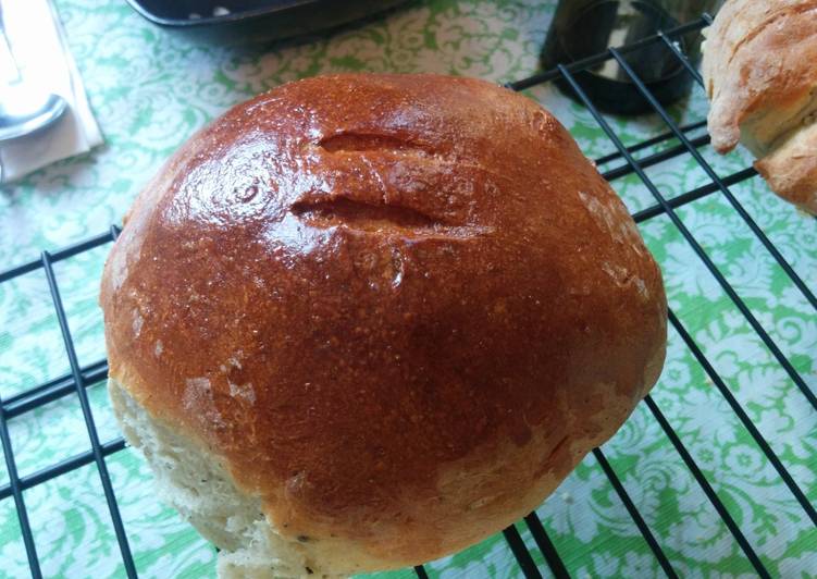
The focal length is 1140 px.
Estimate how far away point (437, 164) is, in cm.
35.7
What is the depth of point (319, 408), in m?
0.333
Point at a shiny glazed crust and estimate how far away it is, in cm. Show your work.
Position in the image: (384, 310)
Edges: (106, 275), (663, 341)
Size in the image = √((663 − 106)² + (341 − 275)²) = 561 px
True size ≈ 17.0 cm
Distance = focal length × true size ÷ size in the image = 1140 × 17.0 ÷ 561 = 34.5 cm
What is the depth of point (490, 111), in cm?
38.3
